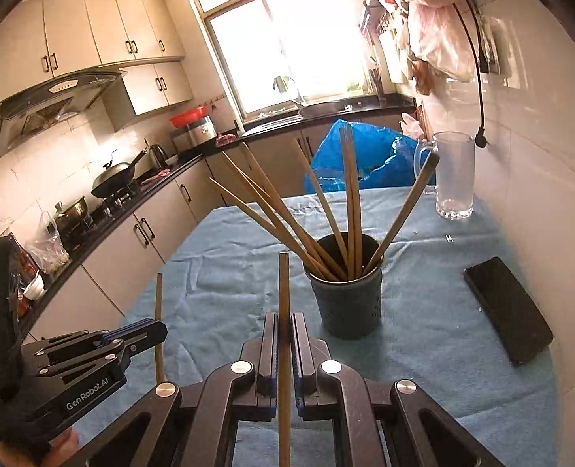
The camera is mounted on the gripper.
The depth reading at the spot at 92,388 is 2.9 inches.
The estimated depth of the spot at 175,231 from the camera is 51.9 inches.
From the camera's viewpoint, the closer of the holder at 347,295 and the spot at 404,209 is the spot at 404,209.
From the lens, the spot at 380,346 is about 9.3 inches away.
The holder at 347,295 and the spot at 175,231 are 51.9 inches apart.
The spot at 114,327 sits 33.0 inches from the camera.
